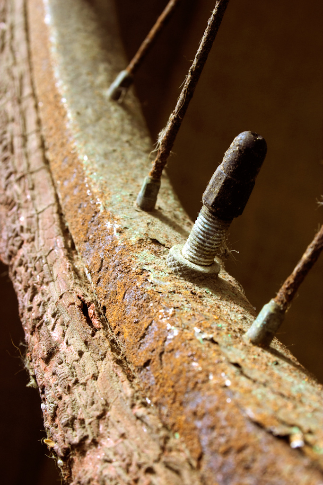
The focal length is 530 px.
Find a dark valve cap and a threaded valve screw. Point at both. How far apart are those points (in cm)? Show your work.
Dark valve cap: at (236, 176), depth ≈ 11.7 cm
Threaded valve screw: at (221, 204), depth ≈ 12.0 cm
Gap in the image plane ≈ 0.7 cm
Depth gap = 12.0 − 11.7 = 0.3 cm
Straight-line distance = √(gap in the image plane² + depth gap²) = √(0.7² + 0.3²) = 0.8 cm
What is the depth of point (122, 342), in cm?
12.2
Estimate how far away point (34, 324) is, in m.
0.141
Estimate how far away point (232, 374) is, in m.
0.103
